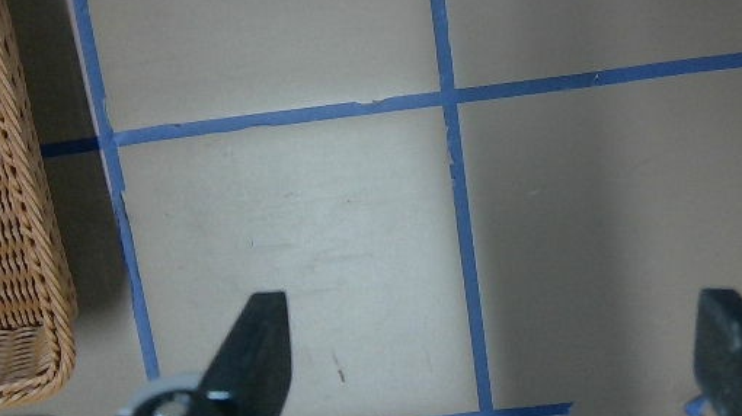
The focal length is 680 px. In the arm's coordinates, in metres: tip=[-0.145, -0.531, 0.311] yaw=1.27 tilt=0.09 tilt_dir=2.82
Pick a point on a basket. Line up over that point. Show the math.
Basket: pixel (21, 310)
Where the gripper would land: (469, 143)
Gap right in the image ~ -0.313 m
Gap up in the image ~ -0.110 m
Image right, in the arm's axes = (cos(yaw), sin(yaw)) = (cos(1.27), sin(1.27)) = (0.296, 0.955)
Image up, in the arm's axes = (-sin(yaw), cos(yaw)) = (-0.955, 0.296)
Move = gap right * image right + gap up * image up = -0.313 * (0.296, 0.955) + (-0.110) * (-0.955, 0.296) = (0.012, -0.331) m
Goal = tip + move = (-0.145, -0.531) + (0.012, -0.331) = (-0.133, -0.862) m
Length of the move = sqrt(0.012**2 + (-0.331)**2) = 0.331 m
Lined up before moving (within 0.02 m)? 0.331 >= 0.02, so no
